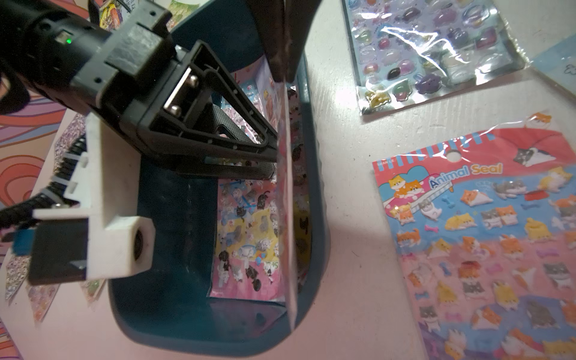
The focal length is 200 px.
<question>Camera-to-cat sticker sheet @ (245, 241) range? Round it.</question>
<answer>Roughly 0.18 m.</answer>
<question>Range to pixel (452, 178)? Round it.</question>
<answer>Roughly 0.13 m.</answer>
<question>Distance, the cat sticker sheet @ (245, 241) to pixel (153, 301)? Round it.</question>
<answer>Roughly 0.08 m.</answer>
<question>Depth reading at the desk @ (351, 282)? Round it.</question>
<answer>Roughly 0.14 m.</answer>
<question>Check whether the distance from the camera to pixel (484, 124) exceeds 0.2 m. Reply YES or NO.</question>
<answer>NO.</answer>
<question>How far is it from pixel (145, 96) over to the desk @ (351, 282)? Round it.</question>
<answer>Roughly 0.17 m.</answer>
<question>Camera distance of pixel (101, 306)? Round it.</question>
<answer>Roughly 0.24 m.</answer>
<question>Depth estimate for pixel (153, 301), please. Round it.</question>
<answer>Roughly 0.15 m.</answer>
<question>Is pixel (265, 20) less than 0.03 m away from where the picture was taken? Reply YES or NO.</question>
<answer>NO.</answer>
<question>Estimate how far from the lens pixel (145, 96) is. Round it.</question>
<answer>Roughly 0.11 m.</answer>
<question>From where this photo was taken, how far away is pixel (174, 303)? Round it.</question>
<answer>Roughly 0.16 m.</answer>
